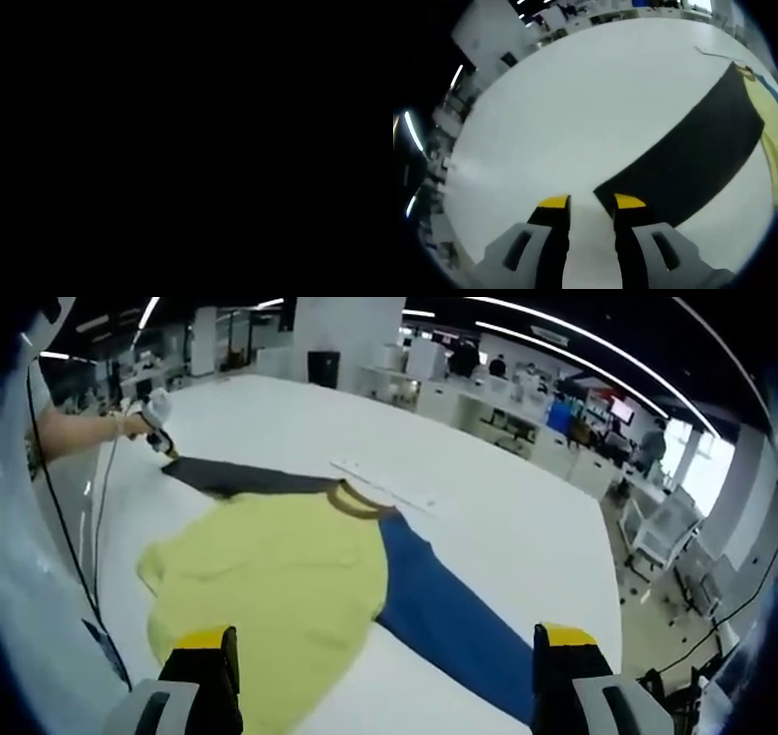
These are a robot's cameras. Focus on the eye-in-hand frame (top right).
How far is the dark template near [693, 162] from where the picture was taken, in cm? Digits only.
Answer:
10.8
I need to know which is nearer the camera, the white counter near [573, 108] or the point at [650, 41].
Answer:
white counter near [573, 108]
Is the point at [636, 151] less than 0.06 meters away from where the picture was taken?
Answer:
nope
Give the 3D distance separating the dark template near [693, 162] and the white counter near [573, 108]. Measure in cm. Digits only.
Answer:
20.0
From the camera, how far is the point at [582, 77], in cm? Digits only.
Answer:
26.0
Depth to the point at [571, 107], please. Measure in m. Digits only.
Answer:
0.220
